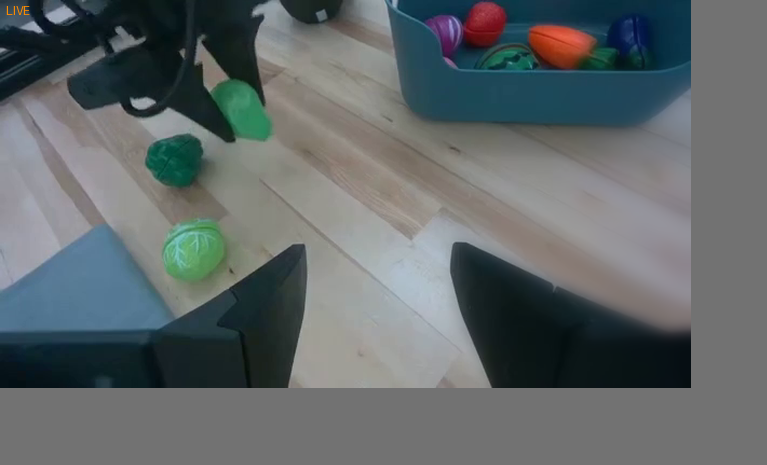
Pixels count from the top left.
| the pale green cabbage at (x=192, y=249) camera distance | 10.6 in |
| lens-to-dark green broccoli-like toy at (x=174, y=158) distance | 12.9 in |
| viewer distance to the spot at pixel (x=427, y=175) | 12.9 in |
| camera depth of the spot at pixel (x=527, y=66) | 12.1 in |
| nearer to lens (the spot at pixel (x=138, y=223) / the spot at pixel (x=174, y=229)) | the spot at pixel (x=174, y=229) |
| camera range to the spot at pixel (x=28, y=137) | 16.9 in |
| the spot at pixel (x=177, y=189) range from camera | 14.0 in |
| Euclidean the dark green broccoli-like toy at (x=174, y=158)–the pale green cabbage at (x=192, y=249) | 4.1 in |
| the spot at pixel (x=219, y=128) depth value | 11.4 in |
